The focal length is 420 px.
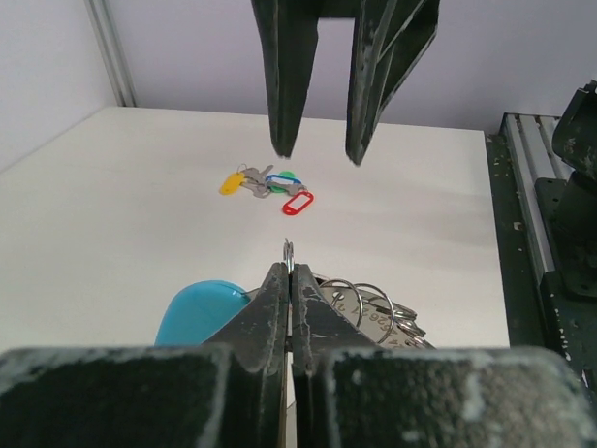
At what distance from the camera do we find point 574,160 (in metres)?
0.381

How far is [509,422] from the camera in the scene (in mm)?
30

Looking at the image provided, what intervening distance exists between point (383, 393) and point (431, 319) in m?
0.361

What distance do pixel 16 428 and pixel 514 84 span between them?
0.769 m

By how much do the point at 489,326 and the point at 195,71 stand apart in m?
0.684

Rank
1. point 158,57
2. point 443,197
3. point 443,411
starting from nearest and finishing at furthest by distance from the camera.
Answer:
point 443,411 < point 443,197 < point 158,57

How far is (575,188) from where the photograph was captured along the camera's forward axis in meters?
0.410

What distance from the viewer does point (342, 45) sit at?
692mm

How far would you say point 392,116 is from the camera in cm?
74.8

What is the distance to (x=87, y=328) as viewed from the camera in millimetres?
379

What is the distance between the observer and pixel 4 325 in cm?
38.6

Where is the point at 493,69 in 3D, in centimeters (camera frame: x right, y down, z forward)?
(30.8, -24.4, 65.8)

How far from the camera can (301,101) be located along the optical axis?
17.7 centimetres

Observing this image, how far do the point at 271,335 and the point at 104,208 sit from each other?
0.512m

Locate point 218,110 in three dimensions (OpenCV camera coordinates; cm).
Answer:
(-15.9, -22.7, 83.3)

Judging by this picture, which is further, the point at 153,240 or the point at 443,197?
the point at 443,197

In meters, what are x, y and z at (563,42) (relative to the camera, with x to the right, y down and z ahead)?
(0.390, -0.268, 0.611)

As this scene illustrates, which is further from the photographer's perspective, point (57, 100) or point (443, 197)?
point (57, 100)

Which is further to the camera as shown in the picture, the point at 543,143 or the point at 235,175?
the point at 543,143

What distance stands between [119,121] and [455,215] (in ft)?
1.966

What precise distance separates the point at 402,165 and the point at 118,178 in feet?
1.318

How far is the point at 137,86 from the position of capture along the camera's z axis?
85.3 centimetres

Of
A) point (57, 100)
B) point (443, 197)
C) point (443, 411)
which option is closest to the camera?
point (443, 411)
